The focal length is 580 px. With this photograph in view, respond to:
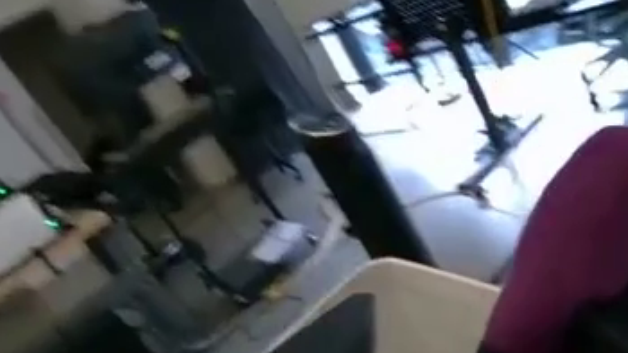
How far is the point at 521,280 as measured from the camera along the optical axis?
0.286 feet

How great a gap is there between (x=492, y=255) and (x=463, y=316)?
7.214ft

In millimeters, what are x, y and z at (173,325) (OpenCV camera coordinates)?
(-705, 763, 3037)

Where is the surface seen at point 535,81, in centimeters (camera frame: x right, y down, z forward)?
(145.9, -62.9, 371.3)

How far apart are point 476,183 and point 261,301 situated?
1310mm

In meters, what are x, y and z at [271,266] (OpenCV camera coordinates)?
(-0.225, 0.504, 3.277)

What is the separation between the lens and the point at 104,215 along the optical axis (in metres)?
2.762

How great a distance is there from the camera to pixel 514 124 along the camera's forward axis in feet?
11.340

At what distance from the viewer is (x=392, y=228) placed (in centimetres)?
136.0

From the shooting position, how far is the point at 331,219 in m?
3.493

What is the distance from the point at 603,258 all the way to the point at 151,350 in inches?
110.35

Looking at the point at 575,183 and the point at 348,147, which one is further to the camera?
the point at 348,147

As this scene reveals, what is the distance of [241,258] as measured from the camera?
3.485 meters

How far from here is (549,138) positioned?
3043 mm

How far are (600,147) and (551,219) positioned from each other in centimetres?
1.5

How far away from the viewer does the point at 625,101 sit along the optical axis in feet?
9.585

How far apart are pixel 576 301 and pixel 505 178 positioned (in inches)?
118.71

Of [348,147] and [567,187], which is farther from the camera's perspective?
[348,147]

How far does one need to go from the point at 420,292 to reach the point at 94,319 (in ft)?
8.078

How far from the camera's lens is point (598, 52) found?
3394 millimetres
